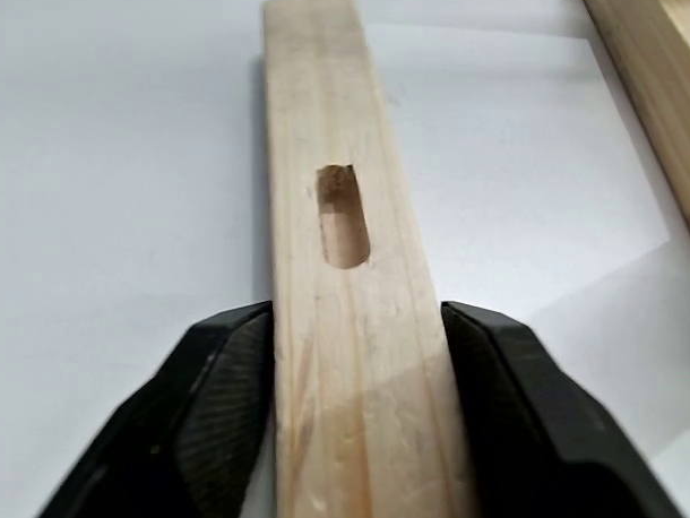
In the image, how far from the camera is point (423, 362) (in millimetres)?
76

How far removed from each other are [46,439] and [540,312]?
0.141 m

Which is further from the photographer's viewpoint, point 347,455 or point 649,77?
point 649,77

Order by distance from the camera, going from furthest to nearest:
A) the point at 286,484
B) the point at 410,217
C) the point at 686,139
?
1. the point at 686,139
2. the point at 410,217
3. the point at 286,484

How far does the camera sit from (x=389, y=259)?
8.8 cm

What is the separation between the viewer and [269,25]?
13.8cm

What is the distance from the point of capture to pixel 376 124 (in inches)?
4.36

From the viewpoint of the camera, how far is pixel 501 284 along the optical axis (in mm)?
109

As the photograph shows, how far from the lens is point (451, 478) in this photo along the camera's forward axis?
0.210 ft

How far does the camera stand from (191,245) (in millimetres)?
112

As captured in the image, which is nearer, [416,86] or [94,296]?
[94,296]

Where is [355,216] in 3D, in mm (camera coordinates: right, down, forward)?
(3, -12, 100)

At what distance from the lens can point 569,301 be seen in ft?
0.347

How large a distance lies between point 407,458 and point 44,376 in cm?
9.8

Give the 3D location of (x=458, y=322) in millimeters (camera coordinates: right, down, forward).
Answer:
(27, 15, 80)

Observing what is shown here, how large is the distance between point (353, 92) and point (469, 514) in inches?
4.74

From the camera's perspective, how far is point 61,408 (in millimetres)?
89

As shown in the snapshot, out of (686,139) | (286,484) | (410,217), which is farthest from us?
(686,139)

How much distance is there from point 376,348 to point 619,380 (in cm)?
7.4

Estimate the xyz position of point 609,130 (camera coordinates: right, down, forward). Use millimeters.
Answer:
(110, -53, 144)

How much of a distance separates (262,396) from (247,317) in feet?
0.065

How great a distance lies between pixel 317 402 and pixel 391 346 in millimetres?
21
